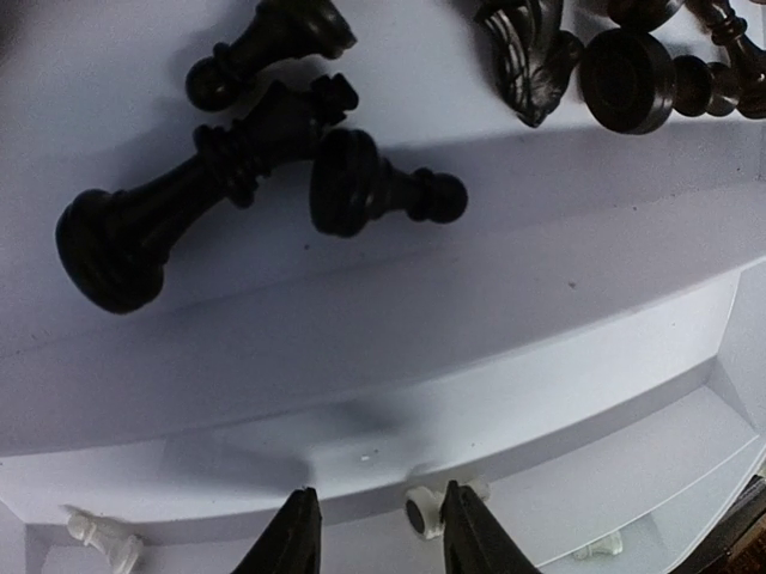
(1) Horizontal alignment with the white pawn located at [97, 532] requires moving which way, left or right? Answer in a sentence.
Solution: Horizontally, the white pawn located at [97, 532] is offset from the gripper to the left.
